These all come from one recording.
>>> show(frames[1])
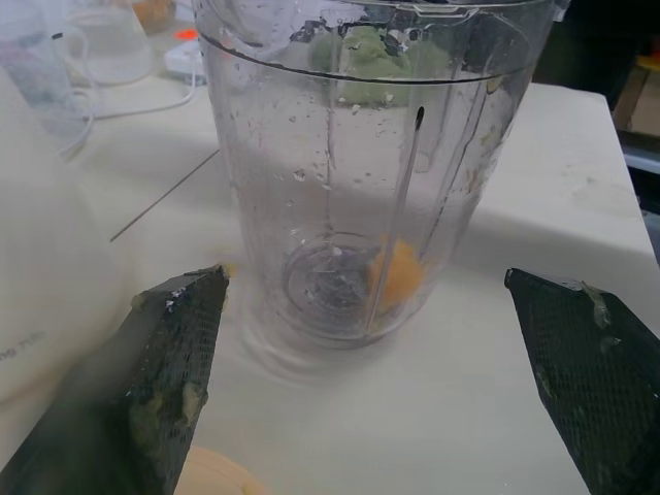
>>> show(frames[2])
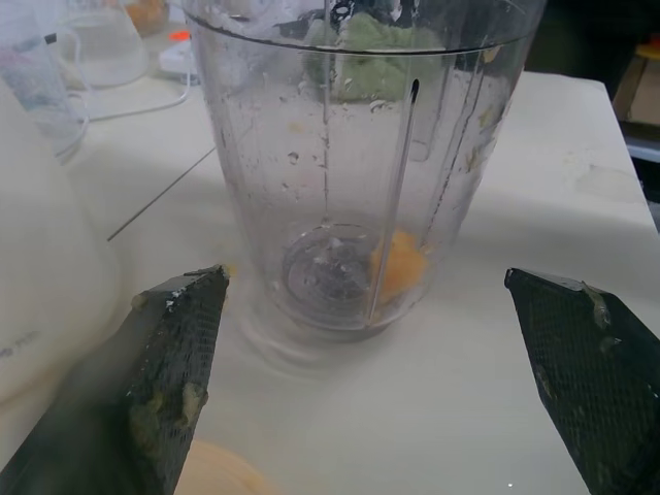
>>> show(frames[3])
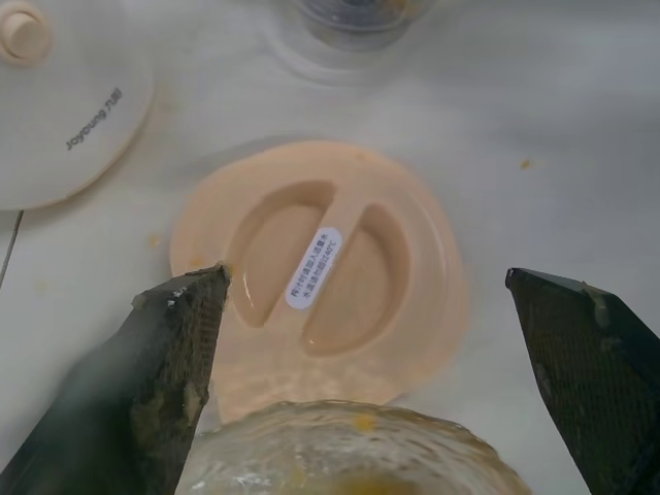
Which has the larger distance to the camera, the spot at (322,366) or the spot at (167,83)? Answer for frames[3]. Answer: spot at (167,83)
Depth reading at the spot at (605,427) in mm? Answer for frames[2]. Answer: 66
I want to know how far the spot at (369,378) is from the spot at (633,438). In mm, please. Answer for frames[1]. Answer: 161
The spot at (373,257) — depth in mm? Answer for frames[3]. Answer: 191
